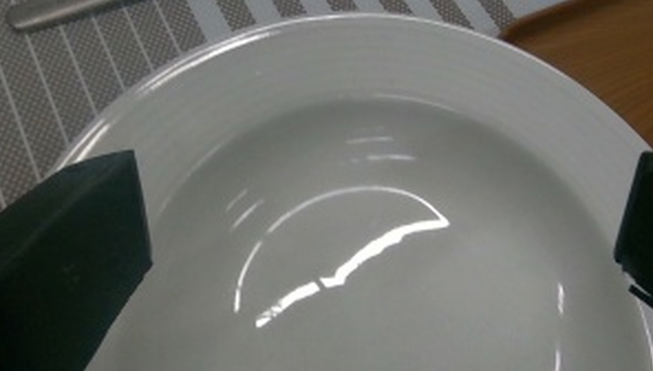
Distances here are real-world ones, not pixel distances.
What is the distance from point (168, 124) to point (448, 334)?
112 mm

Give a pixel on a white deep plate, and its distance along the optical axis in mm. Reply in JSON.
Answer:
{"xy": [382, 268], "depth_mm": 162}

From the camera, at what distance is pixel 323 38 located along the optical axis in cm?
16.5

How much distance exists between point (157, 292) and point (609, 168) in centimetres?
15.3

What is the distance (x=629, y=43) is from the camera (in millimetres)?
220

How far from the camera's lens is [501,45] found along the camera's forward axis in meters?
0.171

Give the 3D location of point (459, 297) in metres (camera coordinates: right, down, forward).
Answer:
(0.046, 0.038, 0.160)

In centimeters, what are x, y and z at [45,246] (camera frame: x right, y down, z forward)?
(-3.6, 0.8, 6.3)

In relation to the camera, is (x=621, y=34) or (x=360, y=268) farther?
(x=621, y=34)

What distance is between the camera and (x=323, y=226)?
0.166 metres

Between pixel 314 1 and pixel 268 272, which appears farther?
pixel 314 1

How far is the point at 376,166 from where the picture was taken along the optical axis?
6.81 inches

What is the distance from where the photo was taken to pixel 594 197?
15.6 centimetres

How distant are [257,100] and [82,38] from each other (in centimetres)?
9.0

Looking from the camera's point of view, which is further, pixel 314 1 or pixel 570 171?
pixel 314 1

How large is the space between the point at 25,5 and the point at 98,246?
17.2cm

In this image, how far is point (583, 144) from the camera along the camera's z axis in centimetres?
16.2

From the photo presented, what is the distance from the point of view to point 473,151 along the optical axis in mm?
170
